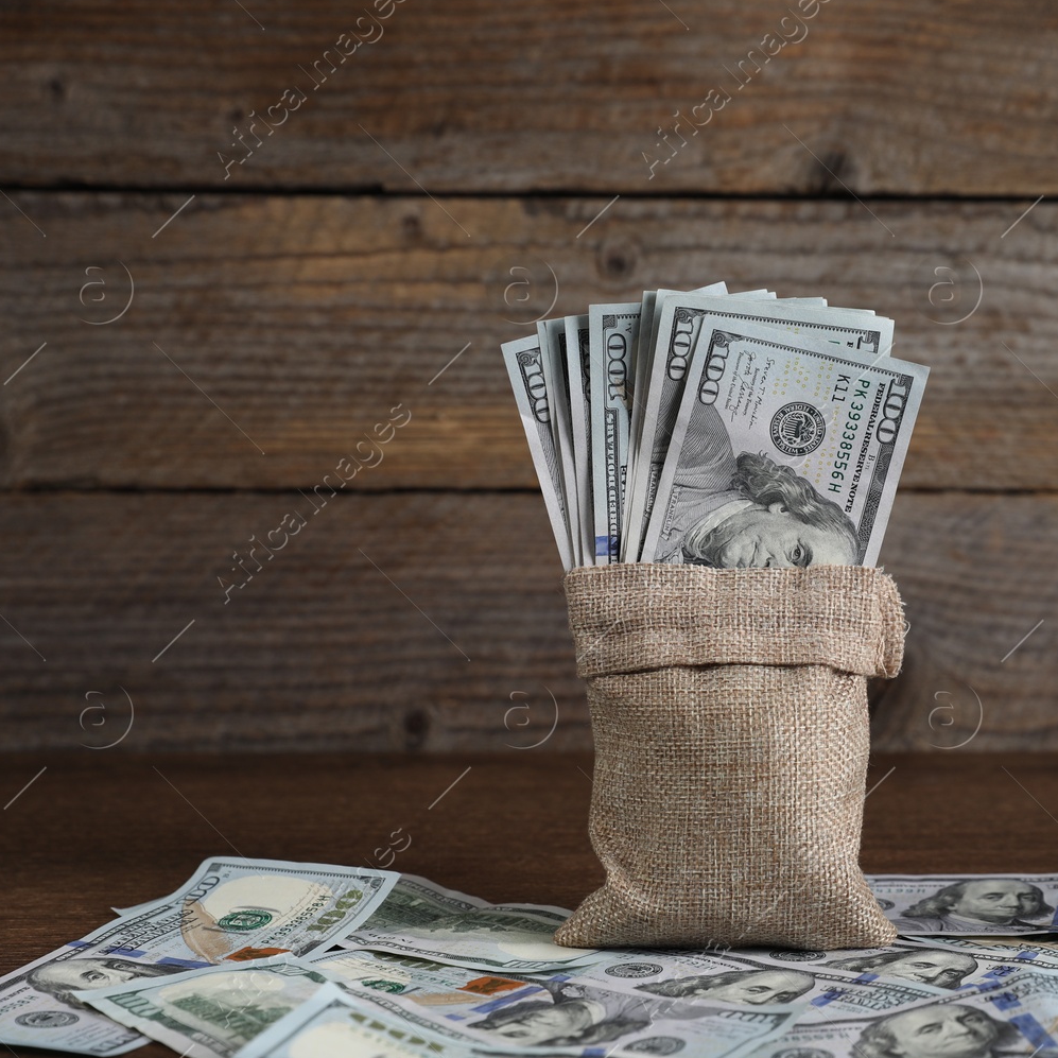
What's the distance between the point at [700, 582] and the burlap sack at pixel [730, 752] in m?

0.050 m.

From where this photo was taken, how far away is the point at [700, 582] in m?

0.517 m.

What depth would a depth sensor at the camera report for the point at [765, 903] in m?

0.506 m.

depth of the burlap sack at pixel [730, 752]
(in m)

0.505 m.

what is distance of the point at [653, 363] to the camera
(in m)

0.528 m.

